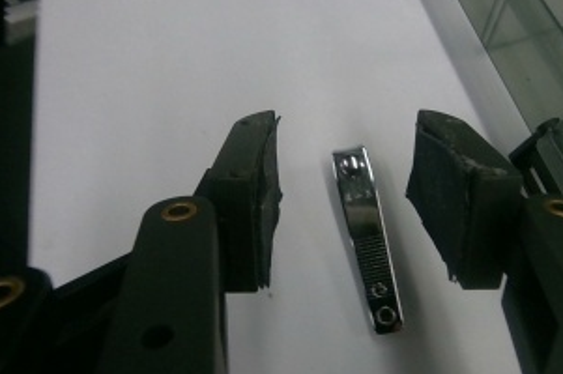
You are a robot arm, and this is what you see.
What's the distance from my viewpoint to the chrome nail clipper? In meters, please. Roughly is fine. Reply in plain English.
The chrome nail clipper lies at roughly 0.12 meters from the camera.
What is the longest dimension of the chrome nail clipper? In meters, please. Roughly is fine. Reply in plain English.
Measured along its longest side, the chrome nail clipper is about 0.06 meters.
